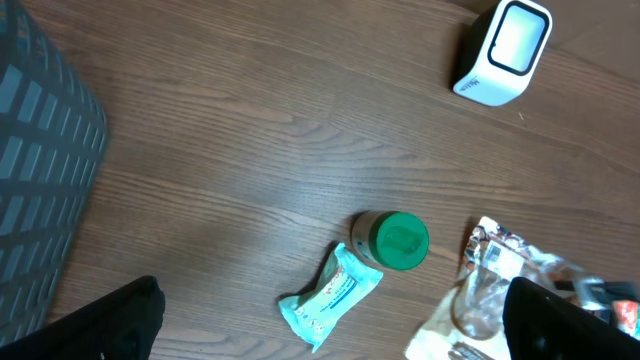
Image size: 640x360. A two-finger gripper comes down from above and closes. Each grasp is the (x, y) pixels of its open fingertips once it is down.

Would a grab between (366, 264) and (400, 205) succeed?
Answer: Yes

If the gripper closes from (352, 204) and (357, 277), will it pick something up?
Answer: No

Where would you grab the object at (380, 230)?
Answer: [[383, 274], [397, 203]]

